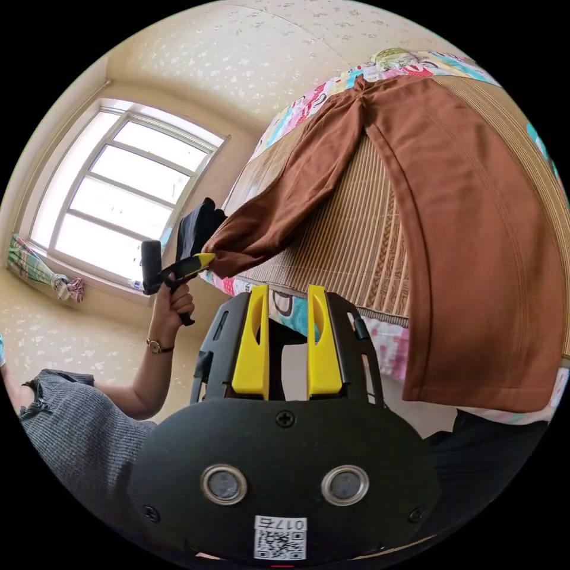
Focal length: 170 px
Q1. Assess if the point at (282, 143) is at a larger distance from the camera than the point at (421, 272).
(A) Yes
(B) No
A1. A

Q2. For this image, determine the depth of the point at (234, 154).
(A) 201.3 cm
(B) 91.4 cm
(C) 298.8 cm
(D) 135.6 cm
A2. D

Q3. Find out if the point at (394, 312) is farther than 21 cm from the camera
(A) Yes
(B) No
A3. B

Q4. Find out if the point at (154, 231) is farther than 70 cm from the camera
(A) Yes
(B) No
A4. A

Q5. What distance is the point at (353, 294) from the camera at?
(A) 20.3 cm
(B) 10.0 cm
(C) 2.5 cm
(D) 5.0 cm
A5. A

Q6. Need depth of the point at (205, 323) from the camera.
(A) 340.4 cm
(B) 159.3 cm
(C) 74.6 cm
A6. B

